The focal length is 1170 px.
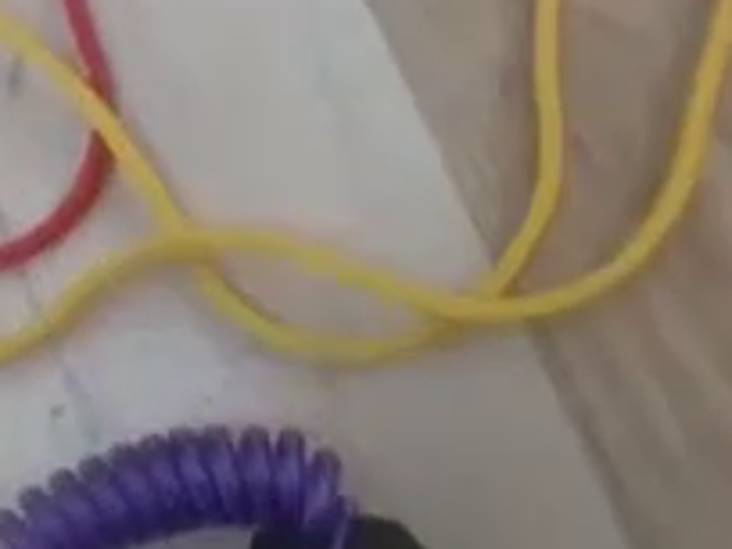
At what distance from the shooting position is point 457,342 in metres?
0.116

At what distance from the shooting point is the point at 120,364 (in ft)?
0.382

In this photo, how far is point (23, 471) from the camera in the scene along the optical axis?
11.6cm

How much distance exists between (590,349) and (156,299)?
4.3cm

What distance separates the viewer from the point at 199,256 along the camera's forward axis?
117mm

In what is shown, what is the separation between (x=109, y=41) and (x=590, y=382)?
0.195 ft

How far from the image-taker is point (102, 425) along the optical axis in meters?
0.116

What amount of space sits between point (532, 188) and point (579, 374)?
0.061ft

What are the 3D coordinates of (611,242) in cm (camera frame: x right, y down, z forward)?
(2.3, -0.3, 11.6)

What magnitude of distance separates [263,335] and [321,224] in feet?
0.041

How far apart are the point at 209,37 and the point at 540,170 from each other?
0.117 ft

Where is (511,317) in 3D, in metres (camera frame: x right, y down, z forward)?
(0.014, 0.004, 0.114)

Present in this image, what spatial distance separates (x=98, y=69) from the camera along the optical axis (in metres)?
0.119

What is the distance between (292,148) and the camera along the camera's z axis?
0.118 meters

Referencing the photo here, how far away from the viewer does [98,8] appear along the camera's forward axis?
12.1cm

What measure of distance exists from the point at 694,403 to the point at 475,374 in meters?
0.021

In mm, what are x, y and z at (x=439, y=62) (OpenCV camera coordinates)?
(7, -21, 119)

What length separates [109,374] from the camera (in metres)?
0.116
